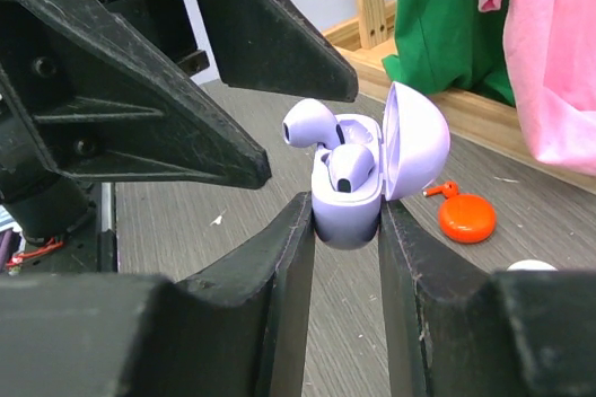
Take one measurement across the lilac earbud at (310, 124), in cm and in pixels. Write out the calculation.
Physical size ≈ 1.7 cm
Endpoints: (283, 124), (338, 124)
Size in the image = 338 - 283 = 55 px
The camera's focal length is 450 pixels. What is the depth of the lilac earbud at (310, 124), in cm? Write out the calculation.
Distance = focal length × physical size / size in the image = 450 × 1.7 / 55 = 13.9 cm
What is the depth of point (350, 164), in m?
0.123
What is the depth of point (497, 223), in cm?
39.7
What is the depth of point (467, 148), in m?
0.486
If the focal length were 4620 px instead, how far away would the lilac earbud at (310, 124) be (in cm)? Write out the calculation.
Distance = focal length × physical size / size in the image = 4620 × 1.7 / 55 = 142.8 cm
